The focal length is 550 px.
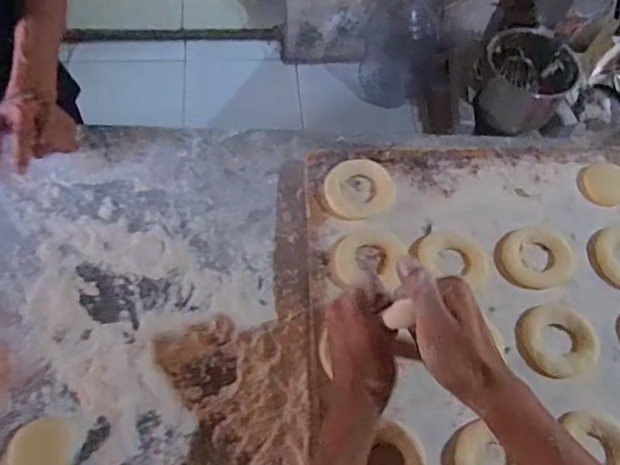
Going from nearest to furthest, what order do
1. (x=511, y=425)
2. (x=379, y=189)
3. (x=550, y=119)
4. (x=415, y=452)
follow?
(x=511, y=425), (x=415, y=452), (x=379, y=189), (x=550, y=119)

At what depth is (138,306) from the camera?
1.990 ft

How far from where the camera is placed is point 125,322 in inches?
23.48

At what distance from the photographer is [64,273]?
62.0 centimetres

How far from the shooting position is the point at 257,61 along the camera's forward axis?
78.84 inches

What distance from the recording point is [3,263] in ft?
2.028

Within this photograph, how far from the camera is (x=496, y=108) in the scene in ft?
5.633

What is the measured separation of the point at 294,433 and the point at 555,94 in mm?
1479

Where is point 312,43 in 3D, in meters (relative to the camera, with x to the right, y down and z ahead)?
(0.011, -0.650, 1.846)

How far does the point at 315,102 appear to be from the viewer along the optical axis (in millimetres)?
1866

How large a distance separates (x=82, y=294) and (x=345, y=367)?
12.63 inches

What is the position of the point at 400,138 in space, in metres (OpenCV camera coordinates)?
(0.264, -0.272, 1.555)

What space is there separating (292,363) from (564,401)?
27.4cm

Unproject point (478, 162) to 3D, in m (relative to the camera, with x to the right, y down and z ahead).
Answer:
(0.210, -0.087, 0.664)

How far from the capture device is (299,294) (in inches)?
24.38

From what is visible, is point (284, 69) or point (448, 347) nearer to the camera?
point (448, 347)

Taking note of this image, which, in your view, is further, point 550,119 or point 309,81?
point 309,81

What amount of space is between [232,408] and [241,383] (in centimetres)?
2.6

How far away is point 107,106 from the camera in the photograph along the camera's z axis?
1.744 meters

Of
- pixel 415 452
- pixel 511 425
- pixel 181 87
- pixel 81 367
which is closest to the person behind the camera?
pixel 511 425

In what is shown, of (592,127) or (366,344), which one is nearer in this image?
(366,344)

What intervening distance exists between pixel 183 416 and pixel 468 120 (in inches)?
53.87

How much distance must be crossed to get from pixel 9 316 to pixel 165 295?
0.156m
